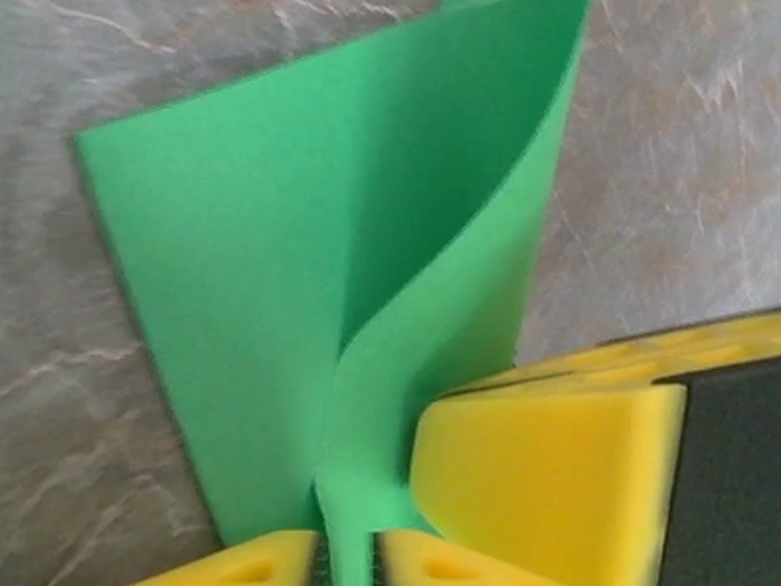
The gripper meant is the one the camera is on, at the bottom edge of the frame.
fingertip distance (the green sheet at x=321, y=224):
0.04 metres
